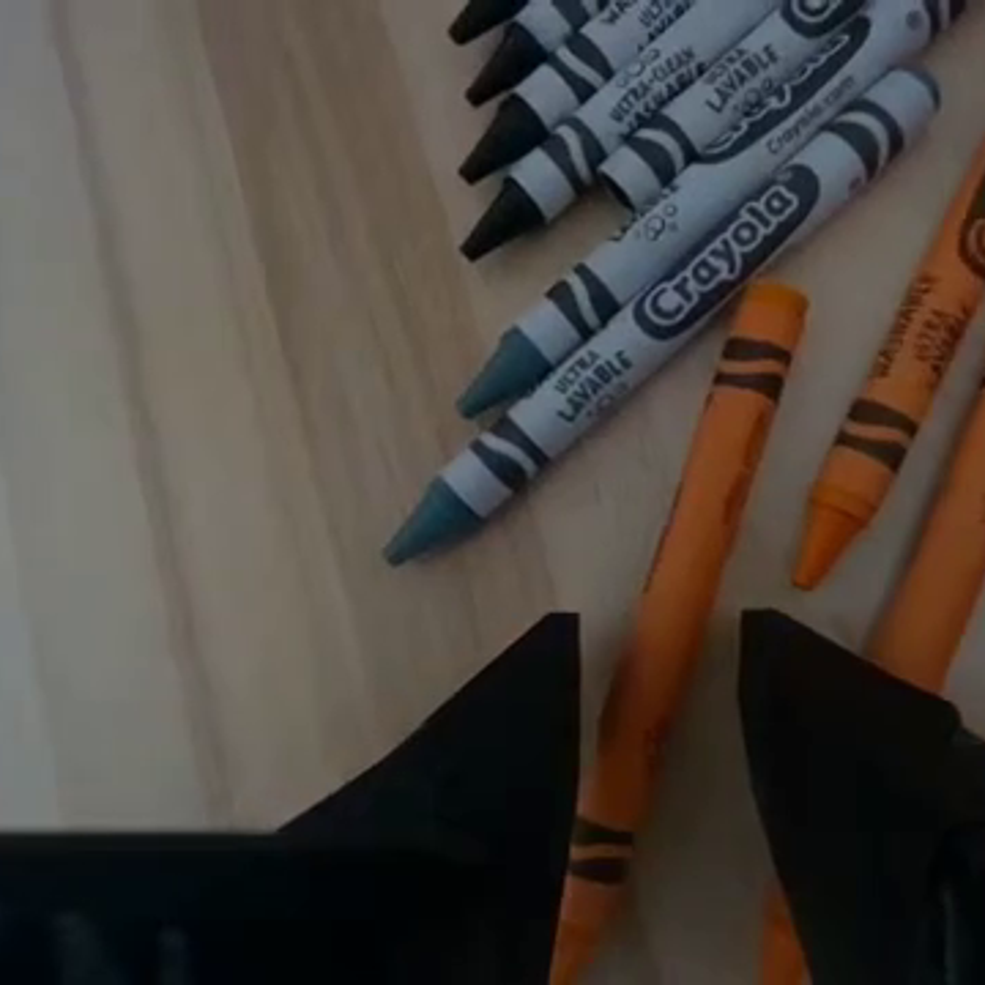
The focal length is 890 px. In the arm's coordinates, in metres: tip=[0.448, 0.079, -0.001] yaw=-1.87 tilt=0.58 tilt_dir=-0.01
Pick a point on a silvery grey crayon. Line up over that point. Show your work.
Silvery grey crayon: pixel (822, 179)
Where the gripper would land: (681, 655)
Offset right in the image ≈ 0.019 m
Offset up in the image ≈ 0.056 m
Image right, in the arm's axes = (cos(yaw), sin(yaw)) = (cos(-1.87), sin(-1.87)) = (-0.295, -0.956)
Image up, in the arm's axes = (-sin(yaw), cos(yaw)) = (0.956, -0.295)
Move = offset right × image right + offset up × image up = 0.019 × (-0.295, -0.956) + 0.056 × (0.956, -0.295) = (0.048, -0.035) m
Target = tip + move = (0.448, 0.079) + (0.048, -0.035) = (0.496, 0.044) m
Distance to move = √(0.048² + (-0.035)²) = 0.059 m
Lined up before the move (within 0.02 m)? 0.059 ≥ 0.02, so no
